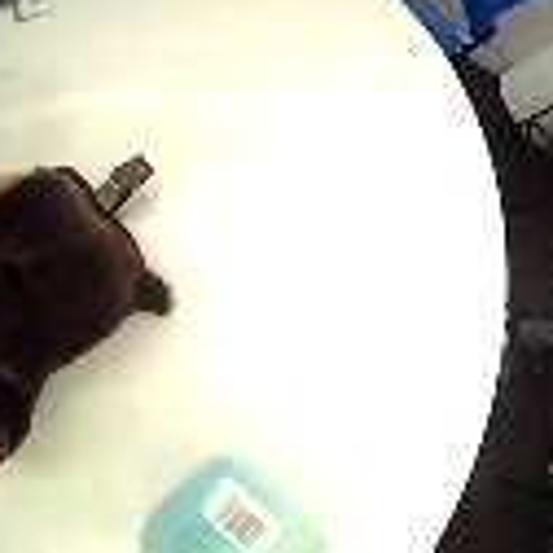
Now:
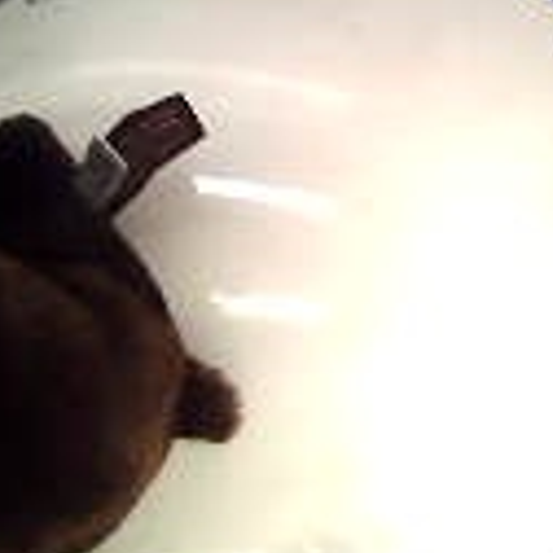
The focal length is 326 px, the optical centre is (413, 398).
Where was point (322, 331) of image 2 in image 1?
[217, 261]
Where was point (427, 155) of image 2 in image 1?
[279, 159]
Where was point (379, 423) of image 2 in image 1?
[254, 312]
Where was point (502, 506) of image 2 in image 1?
[364, 383]
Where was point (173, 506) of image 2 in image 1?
[136, 358]
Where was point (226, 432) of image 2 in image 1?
[167, 309]
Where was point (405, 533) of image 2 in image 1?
[281, 389]
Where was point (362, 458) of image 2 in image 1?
[244, 333]
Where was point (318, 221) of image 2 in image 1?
[214, 206]
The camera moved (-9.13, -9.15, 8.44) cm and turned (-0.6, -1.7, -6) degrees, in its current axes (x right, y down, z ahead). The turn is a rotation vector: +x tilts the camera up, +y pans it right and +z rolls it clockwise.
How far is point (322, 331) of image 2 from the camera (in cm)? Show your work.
In image 1: (217, 261)
Lens distortion: too large to triangulate
Depth ≈ 12.9 cm
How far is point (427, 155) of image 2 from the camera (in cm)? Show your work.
In image 1: (279, 159)
Lens distortion: too large to triangulate
Depth ≈ 14.0 cm
